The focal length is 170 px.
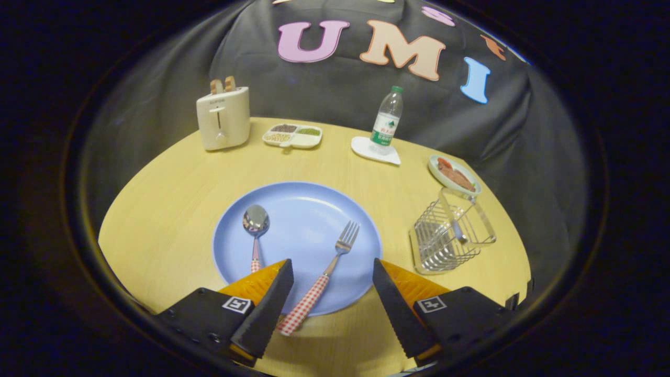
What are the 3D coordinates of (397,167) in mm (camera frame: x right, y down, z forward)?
(158, -86, 434)

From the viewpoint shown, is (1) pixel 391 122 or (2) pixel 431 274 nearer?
(2) pixel 431 274

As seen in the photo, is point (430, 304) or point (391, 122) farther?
point (391, 122)

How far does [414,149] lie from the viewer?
0.566 m

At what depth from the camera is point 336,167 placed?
38.4 centimetres

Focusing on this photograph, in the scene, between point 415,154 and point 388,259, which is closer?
point 388,259

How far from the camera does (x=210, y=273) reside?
156mm

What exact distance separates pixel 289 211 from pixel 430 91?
0.731 meters

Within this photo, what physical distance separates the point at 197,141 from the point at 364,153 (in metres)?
0.556

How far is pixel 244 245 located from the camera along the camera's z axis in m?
0.189

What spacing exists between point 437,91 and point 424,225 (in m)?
0.670

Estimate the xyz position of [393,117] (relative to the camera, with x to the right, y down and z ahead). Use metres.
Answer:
(0.144, -0.232, 0.386)

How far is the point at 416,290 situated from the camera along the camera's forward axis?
88 mm

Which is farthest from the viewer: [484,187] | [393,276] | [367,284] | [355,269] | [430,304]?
[484,187]

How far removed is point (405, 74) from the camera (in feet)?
1.531

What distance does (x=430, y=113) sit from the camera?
57.3cm

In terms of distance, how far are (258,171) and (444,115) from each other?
2.473ft

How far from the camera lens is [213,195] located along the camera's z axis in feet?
0.848

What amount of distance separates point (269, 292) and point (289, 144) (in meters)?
0.388

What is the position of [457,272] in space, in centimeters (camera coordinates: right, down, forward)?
(20.9, 15.5, 21.8)

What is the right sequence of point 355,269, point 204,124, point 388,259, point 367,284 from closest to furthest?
point 367,284 → point 355,269 → point 388,259 → point 204,124

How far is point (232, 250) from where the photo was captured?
0.176 m

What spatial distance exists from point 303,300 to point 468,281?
0.285 meters
